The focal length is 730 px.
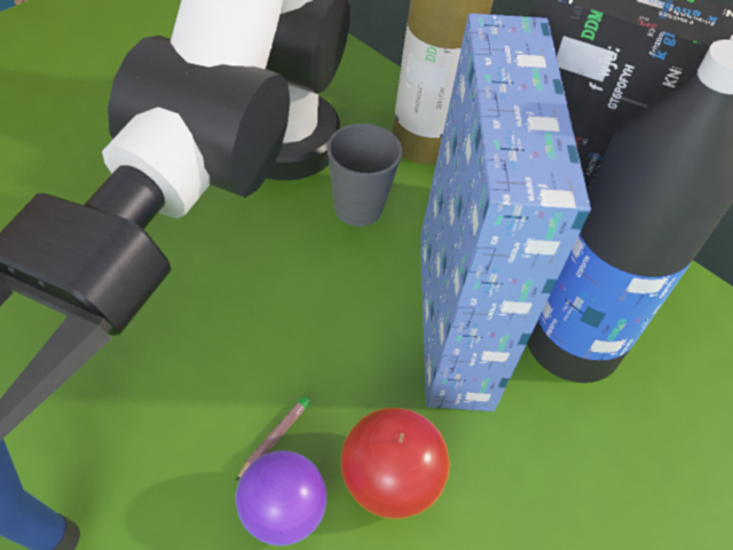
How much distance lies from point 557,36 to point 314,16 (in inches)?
8.45

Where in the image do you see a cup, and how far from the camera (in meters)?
(362, 156), 0.743 meters

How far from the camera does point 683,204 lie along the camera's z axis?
47.5cm

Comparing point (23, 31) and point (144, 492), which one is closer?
point (144, 492)

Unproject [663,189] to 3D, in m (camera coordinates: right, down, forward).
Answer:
(0.188, -0.054, 0.473)

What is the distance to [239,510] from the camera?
1.701 ft

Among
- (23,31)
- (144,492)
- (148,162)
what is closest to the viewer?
(148,162)

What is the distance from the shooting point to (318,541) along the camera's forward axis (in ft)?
1.811

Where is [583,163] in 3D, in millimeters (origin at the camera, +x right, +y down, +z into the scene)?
(185, -96, 635)

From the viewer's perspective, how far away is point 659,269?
0.527 meters

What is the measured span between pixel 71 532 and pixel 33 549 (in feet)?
0.090

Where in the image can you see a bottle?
(648, 217)

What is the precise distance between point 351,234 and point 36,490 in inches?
14.59

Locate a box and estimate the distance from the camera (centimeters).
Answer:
(497, 210), 43.1 centimeters

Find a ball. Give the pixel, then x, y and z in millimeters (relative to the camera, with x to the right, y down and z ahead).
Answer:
(281, 497), at (-60, 155, 504)

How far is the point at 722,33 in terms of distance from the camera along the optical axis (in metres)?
0.528

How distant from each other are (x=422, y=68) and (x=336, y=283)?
0.227 m

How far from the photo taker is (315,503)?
51.6 centimetres

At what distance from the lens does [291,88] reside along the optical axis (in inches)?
28.01

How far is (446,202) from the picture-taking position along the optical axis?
1.939 ft
